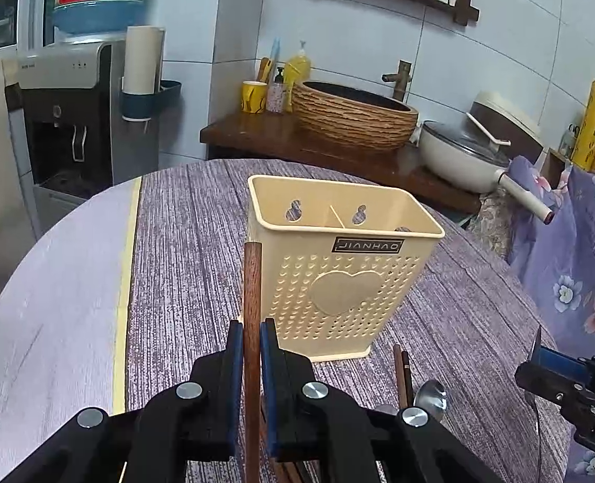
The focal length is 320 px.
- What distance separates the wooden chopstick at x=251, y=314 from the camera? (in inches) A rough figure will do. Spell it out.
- four inches
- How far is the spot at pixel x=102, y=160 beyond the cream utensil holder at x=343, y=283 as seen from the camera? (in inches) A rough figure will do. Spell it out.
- seventeen inches
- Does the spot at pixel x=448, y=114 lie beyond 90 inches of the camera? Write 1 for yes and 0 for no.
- 0
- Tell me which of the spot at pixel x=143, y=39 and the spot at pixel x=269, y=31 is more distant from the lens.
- the spot at pixel x=269, y=31
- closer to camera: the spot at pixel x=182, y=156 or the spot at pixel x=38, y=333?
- the spot at pixel x=38, y=333
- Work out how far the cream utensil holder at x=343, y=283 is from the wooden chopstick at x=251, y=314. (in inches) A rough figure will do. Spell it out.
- five inches
